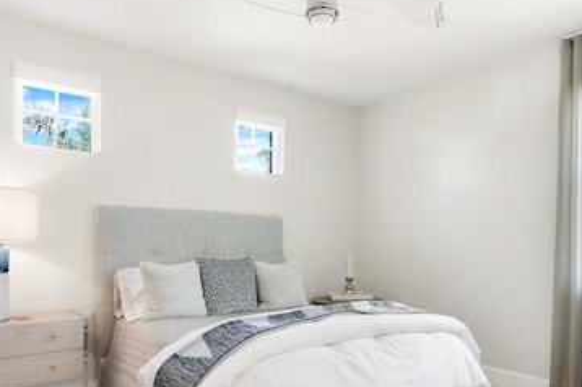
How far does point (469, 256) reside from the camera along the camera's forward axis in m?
3.87

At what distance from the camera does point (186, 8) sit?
3.09 m

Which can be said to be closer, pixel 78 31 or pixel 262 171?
pixel 78 31

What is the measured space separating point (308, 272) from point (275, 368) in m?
2.79

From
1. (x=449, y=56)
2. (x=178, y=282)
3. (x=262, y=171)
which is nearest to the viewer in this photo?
(x=178, y=282)

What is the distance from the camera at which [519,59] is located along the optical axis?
369cm

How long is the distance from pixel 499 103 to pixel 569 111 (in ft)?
2.02

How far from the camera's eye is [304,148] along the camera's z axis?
185 inches

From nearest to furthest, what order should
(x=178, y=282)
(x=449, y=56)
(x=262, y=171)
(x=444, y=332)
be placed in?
(x=444, y=332) < (x=178, y=282) < (x=449, y=56) < (x=262, y=171)

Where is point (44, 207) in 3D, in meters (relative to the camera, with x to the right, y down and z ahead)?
(-1.68, 0.11, 3.20)

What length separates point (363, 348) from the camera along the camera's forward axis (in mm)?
2086

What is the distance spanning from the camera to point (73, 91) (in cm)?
348

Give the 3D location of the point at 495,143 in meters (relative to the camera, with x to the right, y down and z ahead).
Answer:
(1.69, -0.39, 3.78)

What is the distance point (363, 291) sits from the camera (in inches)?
186

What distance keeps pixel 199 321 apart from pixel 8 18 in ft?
7.77

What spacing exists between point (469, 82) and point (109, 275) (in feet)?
10.9

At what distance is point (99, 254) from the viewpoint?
131 inches

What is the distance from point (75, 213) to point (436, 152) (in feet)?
10.0

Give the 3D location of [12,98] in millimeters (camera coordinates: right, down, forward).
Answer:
(-1831, -604, 3182)

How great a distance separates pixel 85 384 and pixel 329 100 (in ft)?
11.4

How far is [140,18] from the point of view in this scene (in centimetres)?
324

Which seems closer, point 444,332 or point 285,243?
point 444,332
